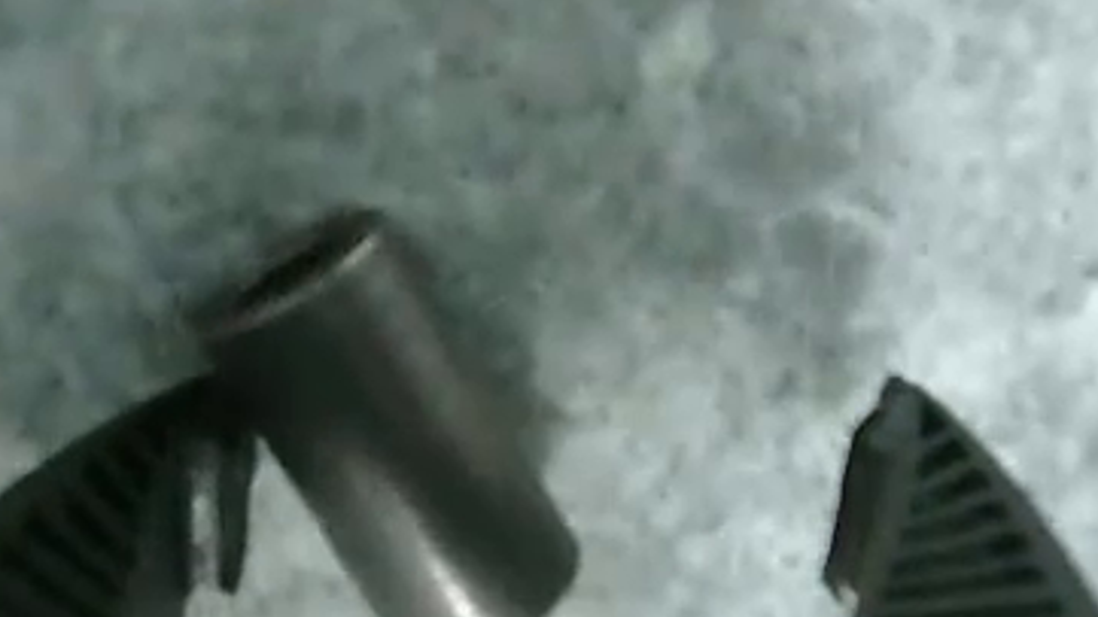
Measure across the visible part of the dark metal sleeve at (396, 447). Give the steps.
Real size ≈ 1.6 cm
Edge pixels: (311, 506), (488, 386)
Apparent size = √((488 − 311)² + (506 − 386)²) = 214 px
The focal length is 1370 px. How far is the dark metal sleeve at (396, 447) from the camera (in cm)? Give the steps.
Distance = focal length × real size / apparent size = 1370 × 1.6 / 214 = 10.2 cm
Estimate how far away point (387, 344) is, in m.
0.102
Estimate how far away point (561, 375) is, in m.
0.113
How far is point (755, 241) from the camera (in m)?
0.114
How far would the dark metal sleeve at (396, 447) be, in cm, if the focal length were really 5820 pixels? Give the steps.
Distance = focal length × real size / apparent size = 5820 × 1.6 / 214 = 43.5 cm
